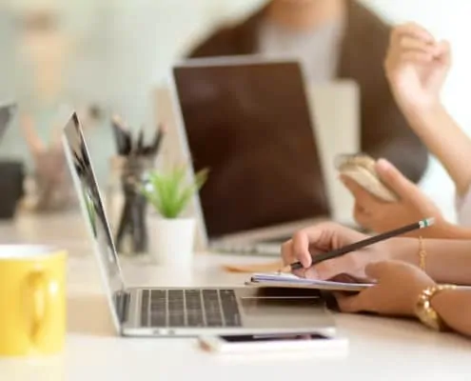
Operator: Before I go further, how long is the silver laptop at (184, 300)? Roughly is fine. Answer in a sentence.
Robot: I'd put the silver laptop at (184, 300) at 0.3 meters.
